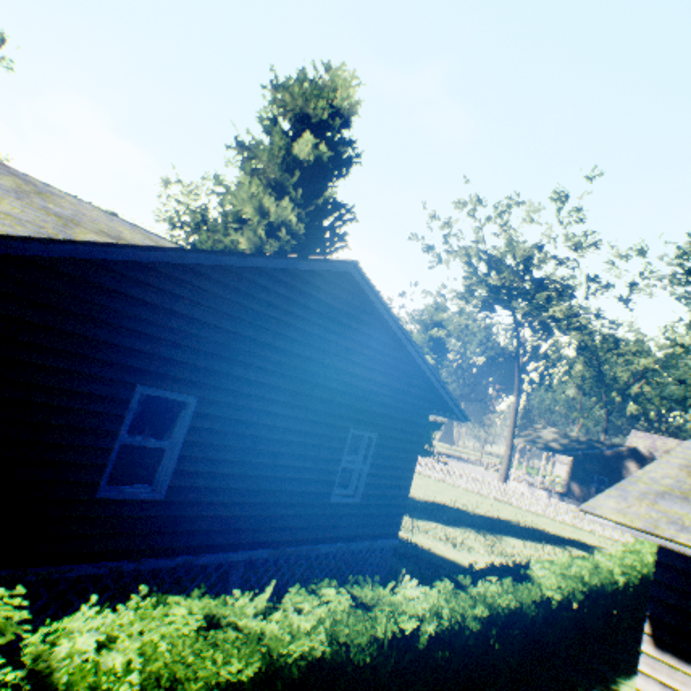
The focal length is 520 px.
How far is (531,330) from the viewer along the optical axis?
4297cm

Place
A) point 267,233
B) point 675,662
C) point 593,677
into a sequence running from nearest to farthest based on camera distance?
point 675,662 → point 593,677 → point 267,233

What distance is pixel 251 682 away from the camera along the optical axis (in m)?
5.21

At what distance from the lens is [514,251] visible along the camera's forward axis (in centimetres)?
3343

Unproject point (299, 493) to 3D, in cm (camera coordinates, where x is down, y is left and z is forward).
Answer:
(290, 85, 1078)

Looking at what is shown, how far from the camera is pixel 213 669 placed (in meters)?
4.91

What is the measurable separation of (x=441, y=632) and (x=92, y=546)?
499 centimetres

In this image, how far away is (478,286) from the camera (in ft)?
129

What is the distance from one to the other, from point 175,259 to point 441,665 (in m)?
6.78

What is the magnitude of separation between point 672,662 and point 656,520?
1975mm

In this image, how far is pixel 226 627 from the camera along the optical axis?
5818 mm

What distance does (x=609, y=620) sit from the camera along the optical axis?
12665mm

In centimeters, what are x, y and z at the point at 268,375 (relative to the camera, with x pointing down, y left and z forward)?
(50, 134, 971)

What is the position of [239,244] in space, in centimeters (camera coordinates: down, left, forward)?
(-460, 462, 2360)

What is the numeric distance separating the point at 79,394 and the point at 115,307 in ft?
4.02

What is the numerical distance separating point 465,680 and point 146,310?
24.5ft

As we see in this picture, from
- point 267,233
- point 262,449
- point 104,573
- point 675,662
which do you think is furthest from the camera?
point 267,233

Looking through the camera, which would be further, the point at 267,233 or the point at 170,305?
the point at 267,233

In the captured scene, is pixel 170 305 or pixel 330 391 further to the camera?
pixel 330 391

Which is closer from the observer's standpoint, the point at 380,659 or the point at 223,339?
the point at 380,659

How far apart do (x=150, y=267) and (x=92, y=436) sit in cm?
244

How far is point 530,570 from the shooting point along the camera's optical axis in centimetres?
1022

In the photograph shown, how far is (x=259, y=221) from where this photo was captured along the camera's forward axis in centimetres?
2355
